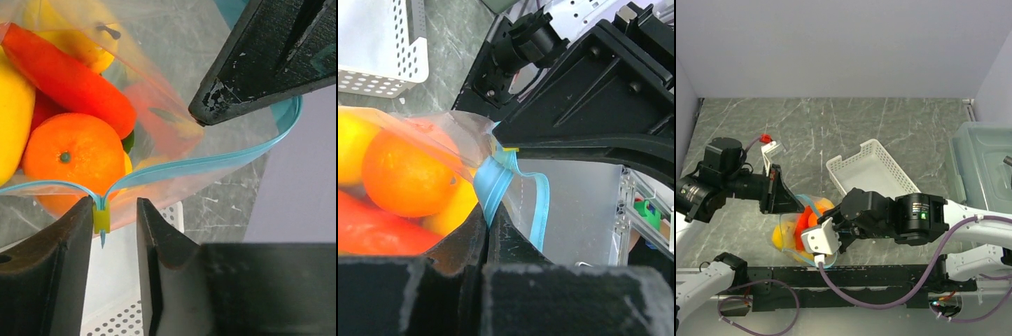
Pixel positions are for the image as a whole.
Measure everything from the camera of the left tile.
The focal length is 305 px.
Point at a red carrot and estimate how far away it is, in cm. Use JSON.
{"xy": [66, 77], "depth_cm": 19.7}
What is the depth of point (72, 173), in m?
0.20
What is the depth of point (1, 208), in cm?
38.5
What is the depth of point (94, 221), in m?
0.15
